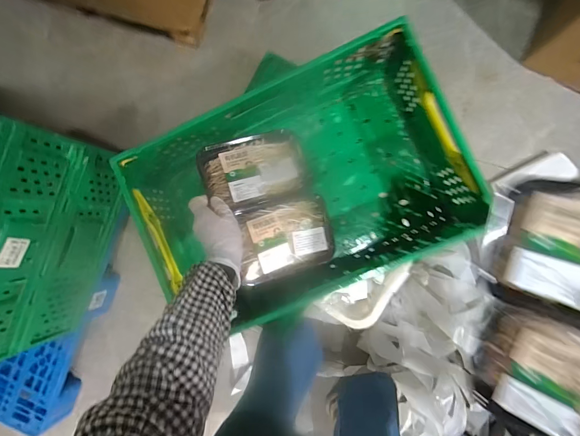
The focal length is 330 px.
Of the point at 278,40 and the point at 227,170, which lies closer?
the point at 227,170

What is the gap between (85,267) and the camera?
1.071 meters

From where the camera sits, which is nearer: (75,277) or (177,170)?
(177,170)

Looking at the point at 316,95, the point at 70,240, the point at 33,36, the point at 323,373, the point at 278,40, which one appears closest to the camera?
the point at 316,95

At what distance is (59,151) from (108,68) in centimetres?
66.9

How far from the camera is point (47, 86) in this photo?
137.3 cm

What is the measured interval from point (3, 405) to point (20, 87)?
4.008 feet

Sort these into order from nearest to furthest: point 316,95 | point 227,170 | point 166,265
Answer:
point 227,170 < point 166,265 < point 316,95

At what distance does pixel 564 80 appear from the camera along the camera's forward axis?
3.603 ft

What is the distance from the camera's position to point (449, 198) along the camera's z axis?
2.466 ft

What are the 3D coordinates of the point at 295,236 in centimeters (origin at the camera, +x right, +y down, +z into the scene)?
(1.0, 3.1, 56.5)

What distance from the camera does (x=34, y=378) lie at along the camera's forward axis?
1154 mm

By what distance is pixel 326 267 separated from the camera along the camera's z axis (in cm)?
80.3

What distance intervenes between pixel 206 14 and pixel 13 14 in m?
0.859

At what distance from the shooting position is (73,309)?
3.589 feet

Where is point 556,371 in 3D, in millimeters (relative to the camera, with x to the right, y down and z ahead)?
(238, 137, 299)

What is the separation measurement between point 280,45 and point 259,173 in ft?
2.847

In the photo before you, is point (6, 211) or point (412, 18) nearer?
point (6, 211)

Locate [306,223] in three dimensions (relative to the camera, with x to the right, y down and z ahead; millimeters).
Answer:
(29, 9, 567)

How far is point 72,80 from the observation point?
4.435 ft

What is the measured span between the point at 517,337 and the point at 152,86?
132.4 cm

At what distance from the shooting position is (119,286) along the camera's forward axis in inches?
50.55

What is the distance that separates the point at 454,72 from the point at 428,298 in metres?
0.786
